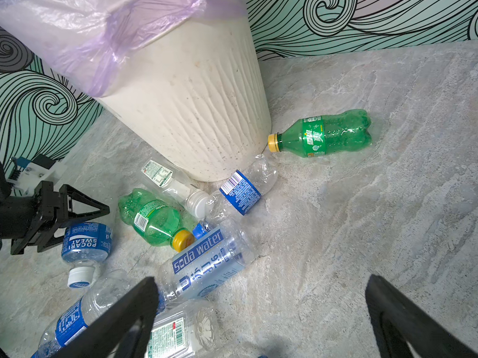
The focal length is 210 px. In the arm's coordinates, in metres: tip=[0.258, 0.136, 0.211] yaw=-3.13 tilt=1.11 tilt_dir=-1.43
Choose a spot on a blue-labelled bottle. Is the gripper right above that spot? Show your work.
Blue-labelled bottle: at (86, 243)
Spot straight below the gripper: (305, 315)
Error right in the picture ≈ -0.326 m
Error up in the picture ≈ 0.095 m
Picture right, in the arm's axes = (cos(yaw), sin(yaw)) = (cos(-3.13), sin(-3.13)) = (-1.000, -0.012)
Picture up, in the arm's axes = (-sin(yaw), cos(yaw)) = (0.012, -1.000)
Move = error right × picture right + error up × picture up = -0.326 × (-1.000, -0.012) + 0.095 × (0.012, -1.000) = (0.327, -0.091) m
Goal = tip + move = (0.258, 0.136) + (0.327, -0.091) = (0.585, 0.045) m
Length of the move = √(0.327² + (-0.091)²) = 0.339 m
Lined up (within 0.02 m)? 0.339 ≥ 0.02, so no
